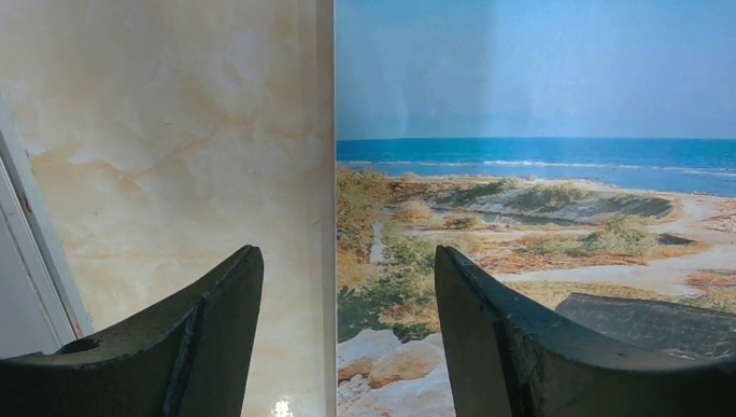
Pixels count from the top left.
Between the spot at (x=201, y=84) and the spot at (x=141, y=397), the one more in the foreground is the spot at (x=141, y=397).
Between the spot at (x=416, y=191) and the spot at (x=213, y=347), the one more in the foreground is the spot at (x=213, y=347).
Between the spot at (x=425, y=133) and the spot at (x=498, y=387), the one more in the foreground is the spot at (x=498, y=387).
The photo places the spot at (x=259, y=157) at a depth of 15.8 centimetres.
The vector from the spot at (x=201, y=84) to the spot at (x=498, y=387) has a length of 12.1 centimetres.
The straight-line distance between the spot at (x=141, y=397) and the spot at (x=416, y=191) is 11.8 centimetres.
The distance separating the spot at (x=259, y=157) and the spot at (x=425, y=133) is roughly 5.7 centimetres.
